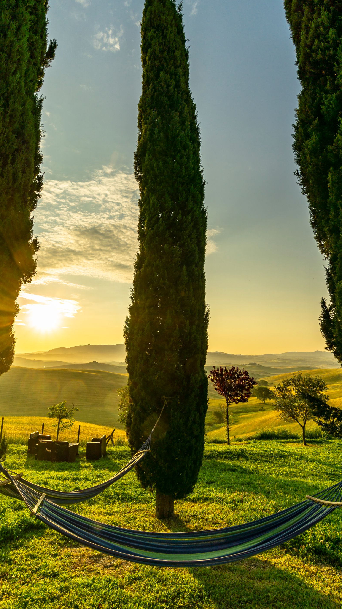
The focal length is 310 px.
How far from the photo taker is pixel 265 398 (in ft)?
151

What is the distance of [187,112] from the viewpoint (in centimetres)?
657

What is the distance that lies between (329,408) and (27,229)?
14.1 feet

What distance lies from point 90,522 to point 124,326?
3.74 meters

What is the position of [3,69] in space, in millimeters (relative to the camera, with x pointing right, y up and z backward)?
(-1743, 2443, -3125)

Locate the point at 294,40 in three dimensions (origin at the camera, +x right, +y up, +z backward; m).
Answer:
(1.81, 3.87, -4.50)

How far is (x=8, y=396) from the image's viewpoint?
51.3 meters

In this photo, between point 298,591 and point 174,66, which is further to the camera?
point 174,66

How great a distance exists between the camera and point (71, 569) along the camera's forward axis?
4.53 metres

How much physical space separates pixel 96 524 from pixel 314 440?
17649 mm

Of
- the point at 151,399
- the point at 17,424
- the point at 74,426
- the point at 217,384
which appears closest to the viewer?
the point at 151,399

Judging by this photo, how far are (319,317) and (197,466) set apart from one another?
3.68m

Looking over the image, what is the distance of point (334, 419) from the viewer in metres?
3.97

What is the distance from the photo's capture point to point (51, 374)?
221ft

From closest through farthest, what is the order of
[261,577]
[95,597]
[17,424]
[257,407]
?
[95,597] < [261,577] < [17,424] < [257,407]

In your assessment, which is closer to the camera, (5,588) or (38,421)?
(5,588)

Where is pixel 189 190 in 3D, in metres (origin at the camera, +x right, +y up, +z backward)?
(0.36, 2.30, -6.23)

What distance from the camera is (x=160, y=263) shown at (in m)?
6.02

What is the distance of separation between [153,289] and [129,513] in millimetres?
4527

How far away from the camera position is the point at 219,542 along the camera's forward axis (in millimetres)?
3123

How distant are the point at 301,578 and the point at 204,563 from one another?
2.80 meters

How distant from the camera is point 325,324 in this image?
427cm

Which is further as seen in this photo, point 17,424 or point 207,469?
point 17,424
